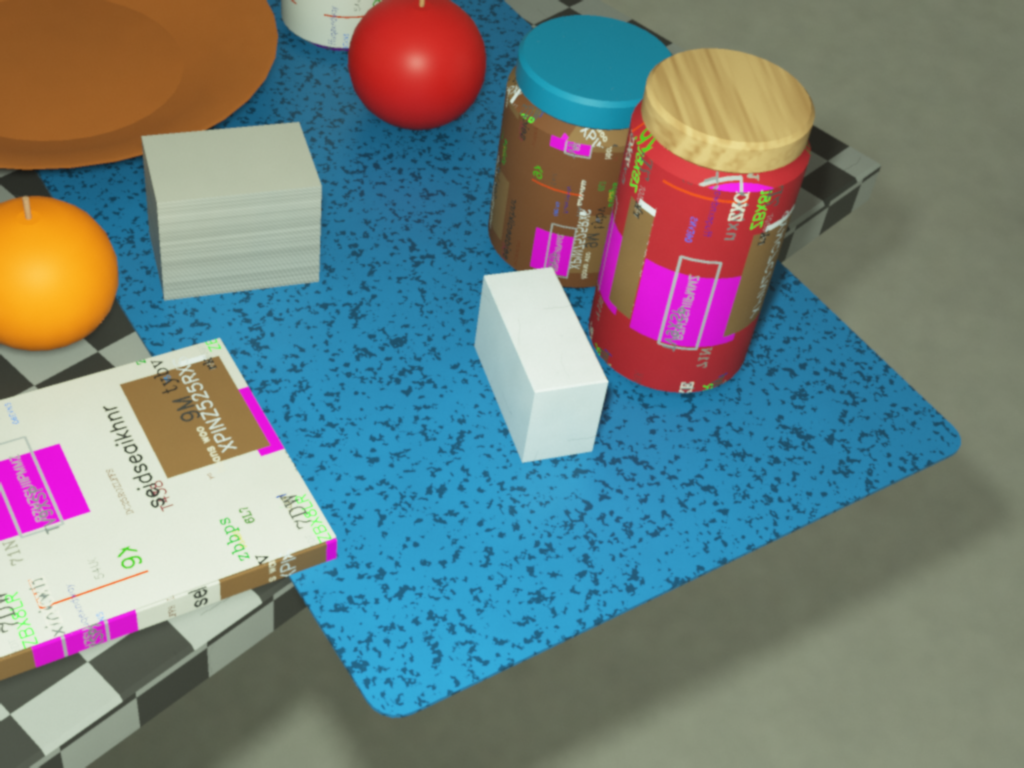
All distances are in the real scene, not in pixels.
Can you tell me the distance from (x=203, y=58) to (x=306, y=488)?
309 mm

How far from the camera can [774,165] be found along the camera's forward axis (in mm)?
566

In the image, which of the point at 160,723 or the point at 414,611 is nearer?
the point at 414,611

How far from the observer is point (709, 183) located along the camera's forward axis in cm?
56.6

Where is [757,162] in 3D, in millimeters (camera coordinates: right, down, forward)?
(95, -86, 561)

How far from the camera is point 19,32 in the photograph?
784 mm

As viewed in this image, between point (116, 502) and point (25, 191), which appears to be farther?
point (25, 191)

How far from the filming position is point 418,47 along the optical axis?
2.366 feet

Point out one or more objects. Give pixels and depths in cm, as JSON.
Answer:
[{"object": "block", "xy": [232, 209], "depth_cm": 63.3}]

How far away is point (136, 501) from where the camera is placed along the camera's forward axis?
1.842 ft

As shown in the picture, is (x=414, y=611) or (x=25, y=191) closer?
(x=414, y=611)

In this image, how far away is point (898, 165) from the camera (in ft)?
7.031

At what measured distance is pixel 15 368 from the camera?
622mm

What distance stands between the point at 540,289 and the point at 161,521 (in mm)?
187

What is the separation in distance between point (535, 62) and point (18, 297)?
0.785 ft

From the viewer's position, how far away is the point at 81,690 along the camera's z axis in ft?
1.698

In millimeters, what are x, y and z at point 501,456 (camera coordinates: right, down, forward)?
(-4, 31, 616)

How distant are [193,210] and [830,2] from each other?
2029mm
